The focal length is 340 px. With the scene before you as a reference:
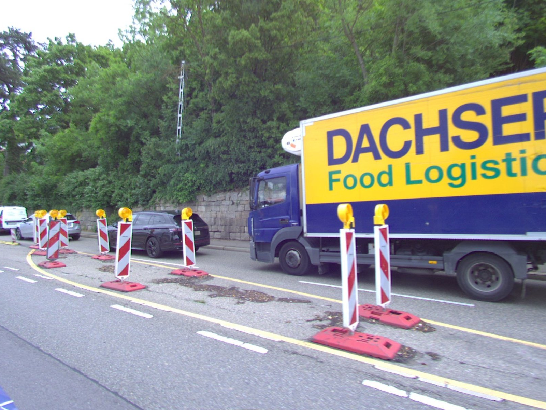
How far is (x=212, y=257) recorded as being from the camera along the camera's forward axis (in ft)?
35.4

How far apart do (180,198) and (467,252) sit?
494 inches

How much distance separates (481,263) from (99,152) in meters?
20.4

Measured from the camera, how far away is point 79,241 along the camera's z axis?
54.9 ft

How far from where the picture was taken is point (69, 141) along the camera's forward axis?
22.0m

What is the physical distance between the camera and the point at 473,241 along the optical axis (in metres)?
5.80

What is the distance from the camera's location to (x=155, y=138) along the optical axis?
20.0 meters

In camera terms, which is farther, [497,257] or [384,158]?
[384,158]

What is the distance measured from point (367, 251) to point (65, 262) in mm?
8454

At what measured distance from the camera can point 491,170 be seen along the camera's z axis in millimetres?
5587

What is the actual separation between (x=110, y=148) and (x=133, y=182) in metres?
2.90

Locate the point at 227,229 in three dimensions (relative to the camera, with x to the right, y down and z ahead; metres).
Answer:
(-1.98, 1.04, 14.54)

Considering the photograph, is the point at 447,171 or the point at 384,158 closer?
the point at 447,171

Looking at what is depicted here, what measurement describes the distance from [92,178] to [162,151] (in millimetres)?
6311

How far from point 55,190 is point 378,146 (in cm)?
2458

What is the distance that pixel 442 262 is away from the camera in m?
6.12

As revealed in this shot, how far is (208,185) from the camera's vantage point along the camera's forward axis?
49.6ft

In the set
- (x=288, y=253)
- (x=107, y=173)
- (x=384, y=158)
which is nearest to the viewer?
(x=384, y=158)

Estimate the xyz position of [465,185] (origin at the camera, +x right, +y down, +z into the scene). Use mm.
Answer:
(3112, -317, 5774)

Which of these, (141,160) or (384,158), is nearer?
(384,158)

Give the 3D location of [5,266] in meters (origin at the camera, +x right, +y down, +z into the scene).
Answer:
(-7.33, 1.64, 8.81)

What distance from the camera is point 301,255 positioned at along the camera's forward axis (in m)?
7.63

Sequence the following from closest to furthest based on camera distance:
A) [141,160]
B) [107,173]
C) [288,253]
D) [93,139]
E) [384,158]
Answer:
[384,158]
[288,253]
[141,160]
[107,173]
[93,139]
